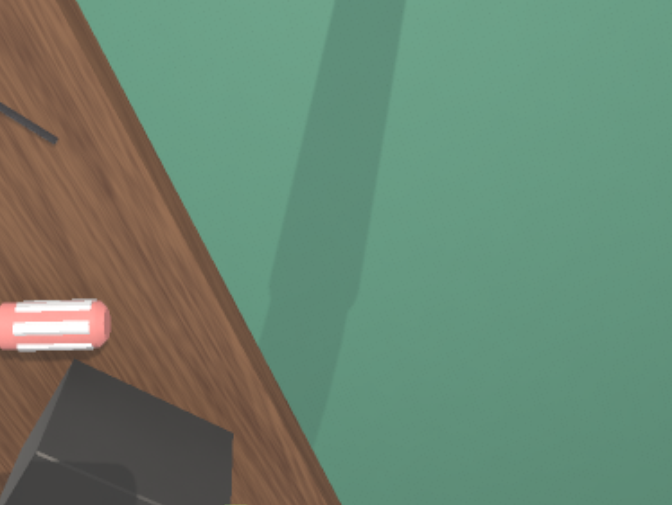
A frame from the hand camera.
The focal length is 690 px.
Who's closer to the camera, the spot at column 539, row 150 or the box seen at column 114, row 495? I'd say the box seen at column 114, row 495.
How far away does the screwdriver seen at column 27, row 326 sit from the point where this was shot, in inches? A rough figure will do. About 10 inches.
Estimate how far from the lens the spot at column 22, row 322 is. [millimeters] It's 256 millimeters away.
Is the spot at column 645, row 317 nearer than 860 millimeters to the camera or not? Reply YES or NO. NO
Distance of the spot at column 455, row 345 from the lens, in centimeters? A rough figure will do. 136 centimeters or so.
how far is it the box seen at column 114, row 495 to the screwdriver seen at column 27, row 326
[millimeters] About 72 millimeters.
